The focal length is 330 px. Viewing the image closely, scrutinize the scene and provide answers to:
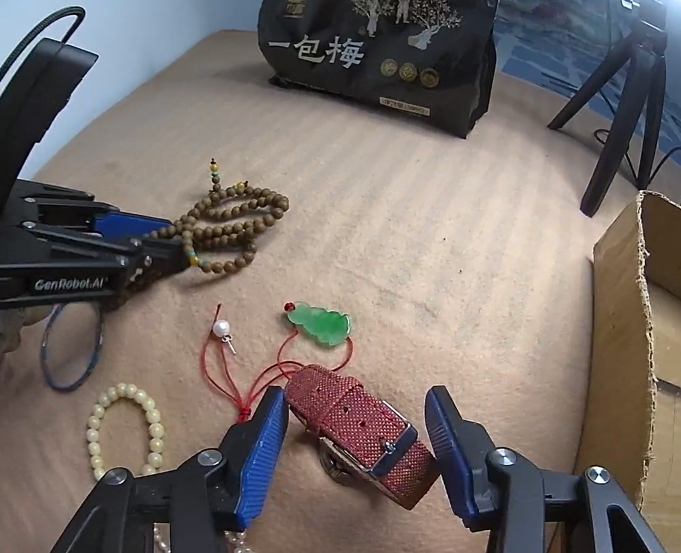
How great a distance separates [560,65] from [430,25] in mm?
507

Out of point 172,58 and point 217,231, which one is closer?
point 217,231

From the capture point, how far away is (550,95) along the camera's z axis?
31.9 centimetres

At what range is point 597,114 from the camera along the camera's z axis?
31.3 cm

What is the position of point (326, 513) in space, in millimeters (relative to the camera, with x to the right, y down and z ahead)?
(-7, 97, 112)

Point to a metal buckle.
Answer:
[396,452]

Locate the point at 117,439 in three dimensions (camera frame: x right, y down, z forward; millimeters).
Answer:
(-119, 82, 131)

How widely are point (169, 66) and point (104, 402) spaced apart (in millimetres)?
526

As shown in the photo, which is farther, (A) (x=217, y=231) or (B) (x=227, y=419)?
(A) (x=217, y=231)

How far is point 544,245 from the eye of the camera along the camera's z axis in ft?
0.605

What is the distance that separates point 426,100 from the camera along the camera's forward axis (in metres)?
0.240

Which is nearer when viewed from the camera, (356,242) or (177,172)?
(356,242)

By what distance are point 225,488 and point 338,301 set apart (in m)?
0.114

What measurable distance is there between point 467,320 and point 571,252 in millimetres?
100

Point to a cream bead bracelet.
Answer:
(153, 430)

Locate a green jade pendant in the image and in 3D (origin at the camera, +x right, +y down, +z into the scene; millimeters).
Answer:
(321, 324), at (-9, 23, 158)

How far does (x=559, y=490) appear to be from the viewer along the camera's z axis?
0.057 m

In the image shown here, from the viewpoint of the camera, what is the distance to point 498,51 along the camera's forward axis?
0.450 meters

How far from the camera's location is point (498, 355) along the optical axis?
146mm

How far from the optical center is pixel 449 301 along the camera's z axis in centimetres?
16.5

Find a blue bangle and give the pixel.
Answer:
(72, 354)
